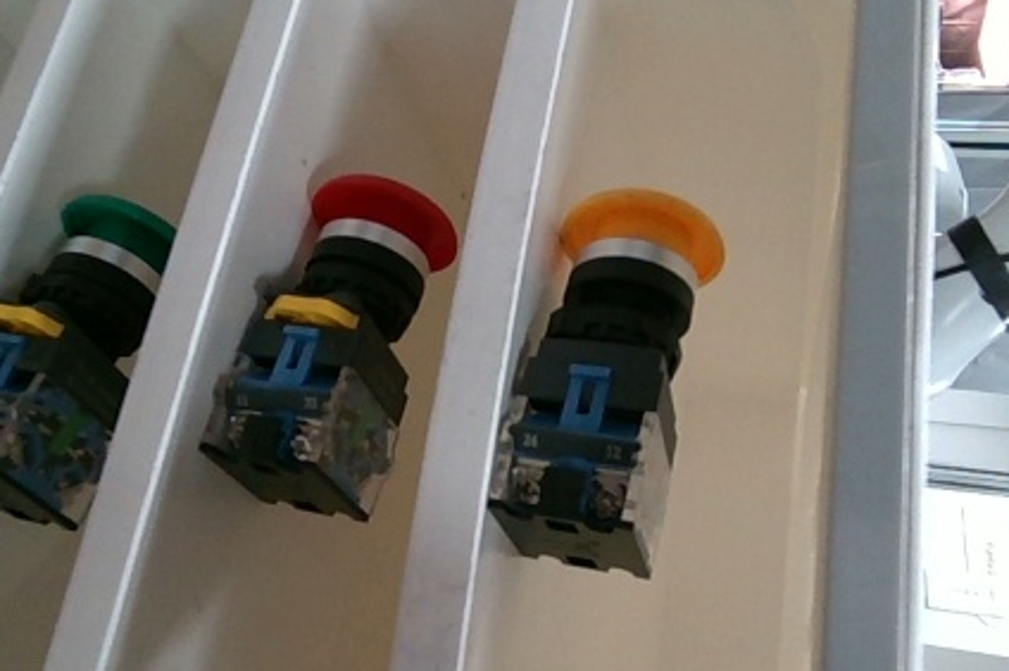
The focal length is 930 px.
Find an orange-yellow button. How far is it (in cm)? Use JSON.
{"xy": [631, 212], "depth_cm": 19.8}
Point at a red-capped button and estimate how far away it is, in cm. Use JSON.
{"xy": [381, 201], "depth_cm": 22.3}
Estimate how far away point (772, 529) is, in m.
0.297
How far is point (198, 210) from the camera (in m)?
0.197
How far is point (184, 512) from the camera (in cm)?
19.0
